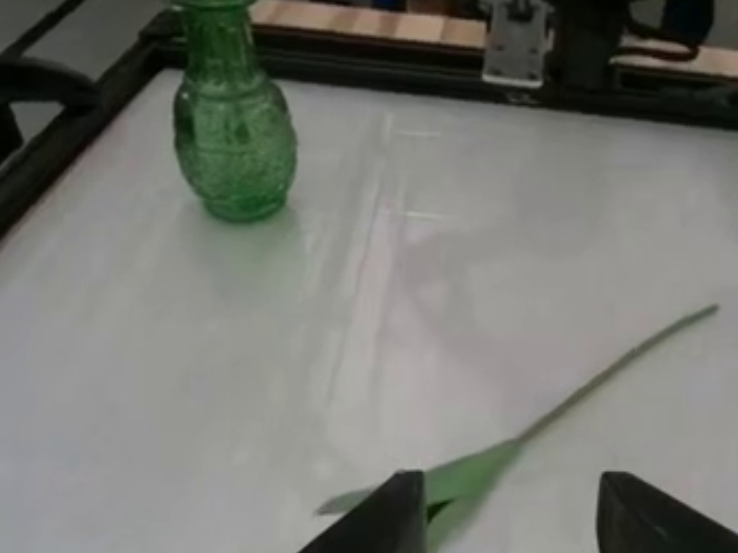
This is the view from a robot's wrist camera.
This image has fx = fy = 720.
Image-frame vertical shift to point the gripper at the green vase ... Up
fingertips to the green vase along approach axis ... 34.9cm
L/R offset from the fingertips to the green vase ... Left: 13.7cm
